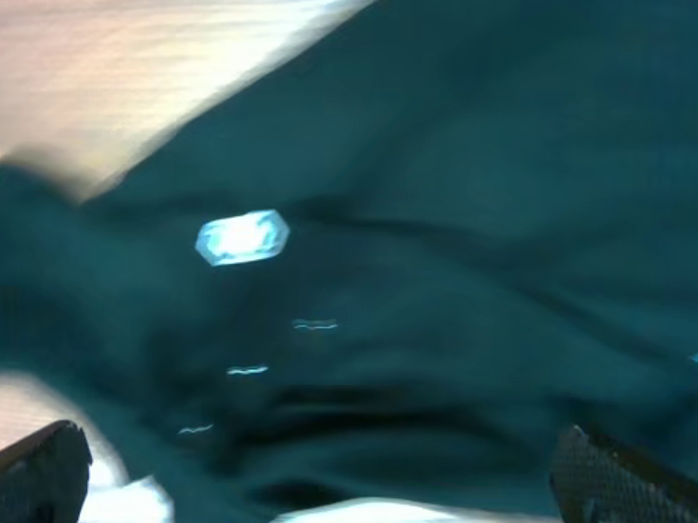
Query: Given the wrist camera frame, should the end effector be moved up or down to point directly at the black garment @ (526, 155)?
Options: down | up
Result: up
Query: How far must you still advance to be level with the black garment?
Options: 36.1 cm | 17.5 cm | 8.5 cm | 4.1 cm
Result: 17.5 cm
Query: How should I move, left or right, to get my gripper in line with the black garment?
Options: right | left
Result: right
